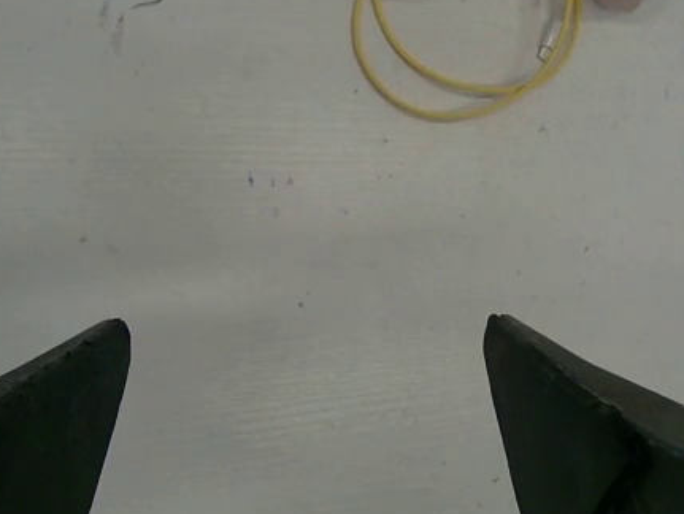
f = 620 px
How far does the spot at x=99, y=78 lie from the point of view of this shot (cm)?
26.4 cm
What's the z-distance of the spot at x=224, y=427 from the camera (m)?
0.291 m
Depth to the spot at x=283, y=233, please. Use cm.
29.2 cm
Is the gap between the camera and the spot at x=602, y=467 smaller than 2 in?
no
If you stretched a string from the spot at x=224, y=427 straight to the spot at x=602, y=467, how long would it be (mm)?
228 mm
